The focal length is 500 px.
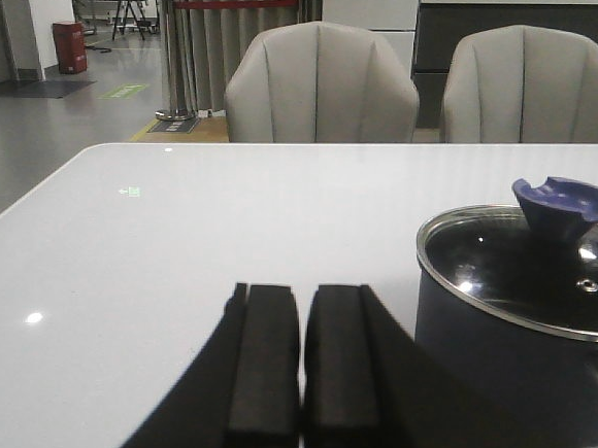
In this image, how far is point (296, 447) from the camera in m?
0.080

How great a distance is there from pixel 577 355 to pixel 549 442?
0.227 metres

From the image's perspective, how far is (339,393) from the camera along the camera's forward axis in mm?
87

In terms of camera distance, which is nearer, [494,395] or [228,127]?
[494,395]

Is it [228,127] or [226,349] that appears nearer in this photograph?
[226,349]

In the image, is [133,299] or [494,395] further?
[133,299]

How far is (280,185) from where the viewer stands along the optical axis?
69.4cm

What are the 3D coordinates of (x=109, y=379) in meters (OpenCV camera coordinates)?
(-0.133, 0.109, 0.365)

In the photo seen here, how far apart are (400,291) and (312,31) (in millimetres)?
1013

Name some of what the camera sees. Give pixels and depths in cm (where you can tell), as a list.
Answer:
- pot (519, 356): 28.4 cm
- lid (530, 269)

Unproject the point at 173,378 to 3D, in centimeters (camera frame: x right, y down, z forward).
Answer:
(-8.8, 10.9, 36.5)

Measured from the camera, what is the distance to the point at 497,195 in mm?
671

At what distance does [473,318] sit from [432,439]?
0.238 meters

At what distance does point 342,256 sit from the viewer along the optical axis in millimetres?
520

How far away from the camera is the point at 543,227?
1.026ft

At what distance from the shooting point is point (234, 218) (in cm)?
60.0

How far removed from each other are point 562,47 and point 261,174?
96.3 centimetres

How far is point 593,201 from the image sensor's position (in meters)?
0.313
